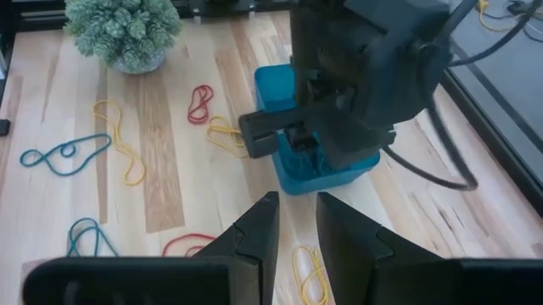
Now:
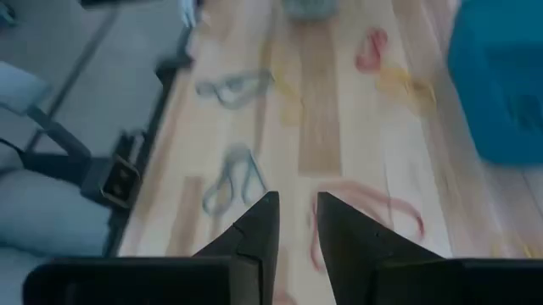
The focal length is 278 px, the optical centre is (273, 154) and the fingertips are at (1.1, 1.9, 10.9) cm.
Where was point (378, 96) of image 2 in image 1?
[209, 147]
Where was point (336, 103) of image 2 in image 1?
[174, 158]
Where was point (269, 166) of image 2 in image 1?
[117, 232]
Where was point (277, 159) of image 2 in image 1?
[125, 223]
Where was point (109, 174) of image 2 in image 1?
out of view
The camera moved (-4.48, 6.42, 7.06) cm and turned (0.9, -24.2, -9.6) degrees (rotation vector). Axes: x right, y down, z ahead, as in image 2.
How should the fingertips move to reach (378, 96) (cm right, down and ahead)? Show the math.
In image 1: (209, 147)
Lens distortion: small
Without the rotation = (209, 147) rotated by (-0.9, 24.2, 9.6) degrees = (329, 151)
Shift in y = 151 − 96 = 55 px
Pixels from centre = 151 − 154 = -3 px
Depth = (focal length × move down − pixels from centre × move ahead) ÷ shift = (278 × 6.42 − (-3) × 7.06) ÷ 55 = (1784.76 − (-21.18)) ÷ 55 = 1805.94 ÷ 55 = 32.8 cm
Right of the camera ≈ 12.5 cm
Down from the camera ≈ -7.0 cm
From the fingertips = (right, down, depth) − fingertips = (12.5, -7.0, 32.8) − (1.1, 1.9, 10.9) = (11.4, -8.9, 21.9) cm
Is that point where the fingertips would close? no
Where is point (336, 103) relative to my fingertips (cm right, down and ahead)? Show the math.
In image 1: (174, 158)
Lens distortion: small
Without the rotation = (174, 158) rotated by (-0.9, 24.2, 9.6) degrees = (295, 156)
Shift in y = 156 − 103 = 53 px
Pixels from centre = 156 − 154 = 2 px
Depth = (focal length × move down − pixels from centre × move ahead) ÷ shift = (278 × 6.42 − 2 × 7.06) ÷ 53 = (1784.76 − 14.12) ÷ 53 = 1770.64 ÷ 53 = 33.4 cm
Right of the camera = (x − centre x) × depth ÷ focal length = (336 − 273) × 33.4 ÷ 278 = 7.6 cm
Down from the camera = (y − centre y) × depth ÷ focal length = (103 − 154) × 33.4 ÷ 278 = -6.1 cm
From the fingertips = (right, down, depth) − fingertips = (7.6, -6.1, 33.4) − (1.1, 1.9, 10.9) = (6.5, -8.0, 22.5) cm
Is that point where the fingertips would close? no
